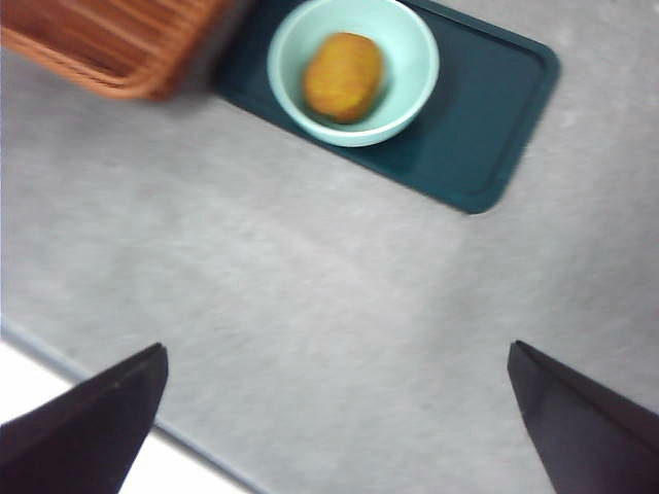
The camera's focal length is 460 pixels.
Prompt: The camera defines the axes x right, y down, z forward. What's the position of the brownish-orange fruit relative to it in cm?
Response: (0.4, -12.8, 35.3)

